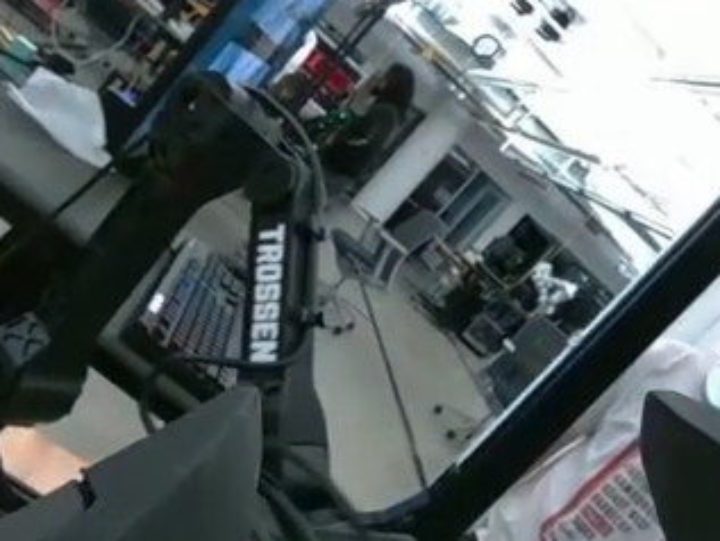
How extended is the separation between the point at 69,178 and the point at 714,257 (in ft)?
2.598

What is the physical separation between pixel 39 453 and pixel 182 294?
1.256ft

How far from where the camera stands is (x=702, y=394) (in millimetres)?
1334

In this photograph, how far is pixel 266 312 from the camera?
1.577 ft

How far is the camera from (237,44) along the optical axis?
3.119ft

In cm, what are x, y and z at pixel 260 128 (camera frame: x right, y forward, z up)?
(-6.7, 50.7, 9.6)

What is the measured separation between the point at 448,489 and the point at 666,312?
0.240m

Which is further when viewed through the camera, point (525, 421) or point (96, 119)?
point (96, 119)

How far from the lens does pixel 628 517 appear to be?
4.262 ft

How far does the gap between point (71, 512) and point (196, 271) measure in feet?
3.801

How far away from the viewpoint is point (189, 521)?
3.03 inches

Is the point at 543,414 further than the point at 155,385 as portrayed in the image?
No

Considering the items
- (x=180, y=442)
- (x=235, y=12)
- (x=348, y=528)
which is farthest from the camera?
(x=235, y=12)

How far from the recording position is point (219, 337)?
41.72 inches

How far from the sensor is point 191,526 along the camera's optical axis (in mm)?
78

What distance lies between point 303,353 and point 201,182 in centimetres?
14.3

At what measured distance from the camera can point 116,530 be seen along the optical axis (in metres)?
0.064

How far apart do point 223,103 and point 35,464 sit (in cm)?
44.2

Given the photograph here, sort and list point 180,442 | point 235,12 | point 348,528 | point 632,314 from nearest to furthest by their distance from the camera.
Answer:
1. point 180,442
2. point 348,528
3. point 632,314
4. point 235,12

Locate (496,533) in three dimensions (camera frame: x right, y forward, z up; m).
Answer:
(0.278, 1.467, -0.533)

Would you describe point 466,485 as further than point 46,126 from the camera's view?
No

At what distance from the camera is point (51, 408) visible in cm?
58.5

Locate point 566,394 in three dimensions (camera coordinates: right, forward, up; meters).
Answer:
(0.176, 0.614, -0.105)
